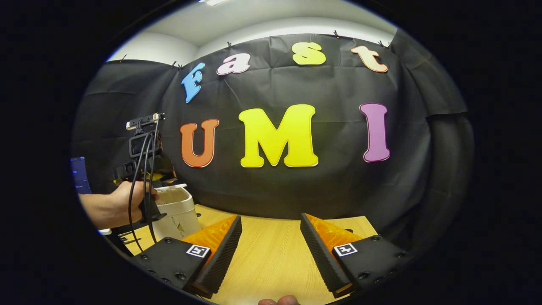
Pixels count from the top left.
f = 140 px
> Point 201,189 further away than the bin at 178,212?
yes
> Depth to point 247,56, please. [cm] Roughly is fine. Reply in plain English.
It's 61 cm away.
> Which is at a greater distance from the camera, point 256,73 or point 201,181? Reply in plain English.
Point 201,181, I'd say.
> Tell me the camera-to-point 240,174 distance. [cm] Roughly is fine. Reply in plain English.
Roughly 64 cm from the viewpoint.
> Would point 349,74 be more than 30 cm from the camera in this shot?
yes
